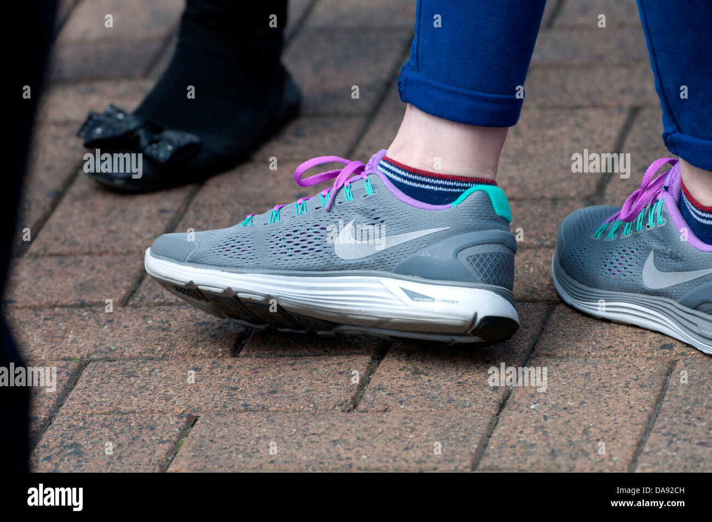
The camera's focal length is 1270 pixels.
(1) How far does the camera sit from the black outsole seen at (324,327) (cm)?
Solution: 90.5 cm
(2) Estimate how far from the lens the purple shoelace seen at (327,176) is. In cm, please.
Solution: 94.6 cm
(3) Tell me the distance between the camera and the black dress shoe. In cm, please.
Solution: 119.2 cm
